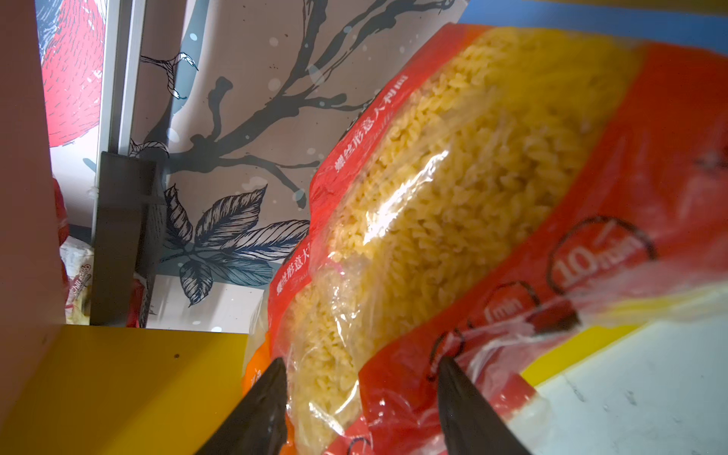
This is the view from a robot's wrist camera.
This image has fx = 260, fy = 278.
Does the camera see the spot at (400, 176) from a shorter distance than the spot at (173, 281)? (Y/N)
Y.
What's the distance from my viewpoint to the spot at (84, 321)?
Approximately 13 inches.
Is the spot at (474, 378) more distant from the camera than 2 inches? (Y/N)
Y.
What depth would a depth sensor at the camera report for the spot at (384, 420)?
Approximately 4 inches.
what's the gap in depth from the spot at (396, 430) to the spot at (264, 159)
Approximately 14 inches.
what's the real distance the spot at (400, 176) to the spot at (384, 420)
Approximately 4 inches.
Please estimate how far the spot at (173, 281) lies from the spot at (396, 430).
Approximately 23 inches.
